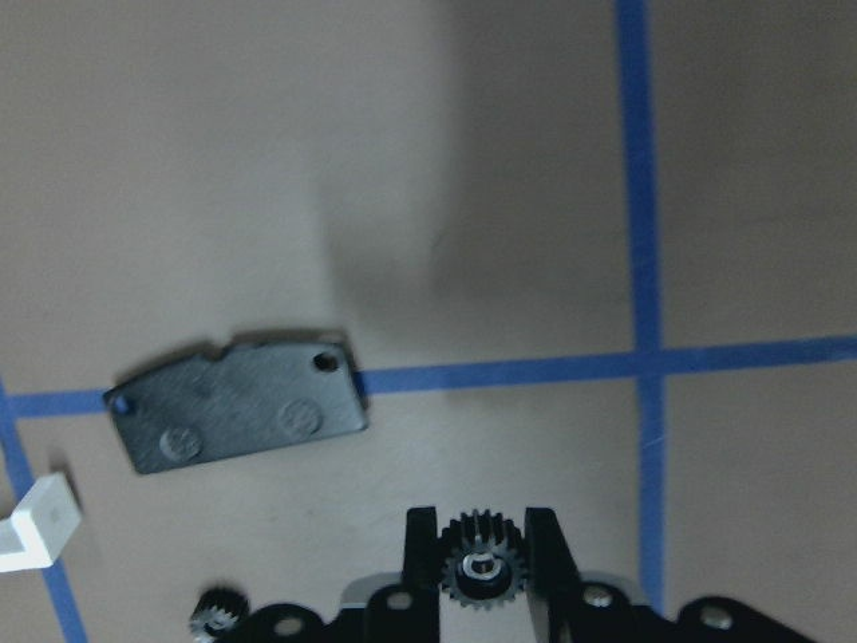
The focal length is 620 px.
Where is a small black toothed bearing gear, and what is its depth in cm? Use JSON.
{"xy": [480, 580], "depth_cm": 12.3}
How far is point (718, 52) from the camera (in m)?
0.194
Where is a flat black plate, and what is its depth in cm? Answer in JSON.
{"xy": [240, 402], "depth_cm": 21.9}
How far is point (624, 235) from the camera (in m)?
0.211
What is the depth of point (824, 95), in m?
0.197
